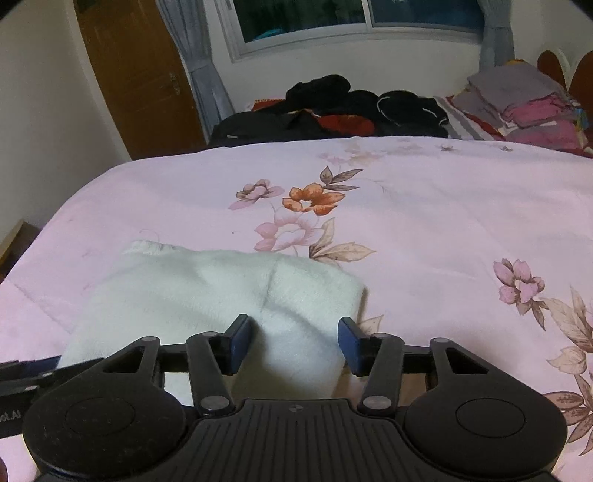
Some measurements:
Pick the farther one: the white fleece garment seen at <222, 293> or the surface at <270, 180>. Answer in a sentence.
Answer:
Measured from the camera, the farther of the white fleece garment seen at <222, 293> and the surface at <270, 180> is the surface at <270, 180>.
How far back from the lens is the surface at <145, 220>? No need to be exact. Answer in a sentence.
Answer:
The distance from the camera to the surface at <145, 220> is 291 mm.
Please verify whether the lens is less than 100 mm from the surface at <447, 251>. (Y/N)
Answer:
N.
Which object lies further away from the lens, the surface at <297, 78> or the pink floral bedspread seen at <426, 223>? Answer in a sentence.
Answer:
Of the surface at <297, 78> and the pink floral bedspread seen at <426, 223>, the more distant from the viewpoint is the surface at <297, 78>.
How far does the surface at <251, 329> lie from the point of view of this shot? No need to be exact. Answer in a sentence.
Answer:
The distance from the camera to the surface at <251, 329> is 129 mm.
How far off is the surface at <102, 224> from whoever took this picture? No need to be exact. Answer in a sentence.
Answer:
The distance from the camera to the surface at <102, 224> is 312 mm.
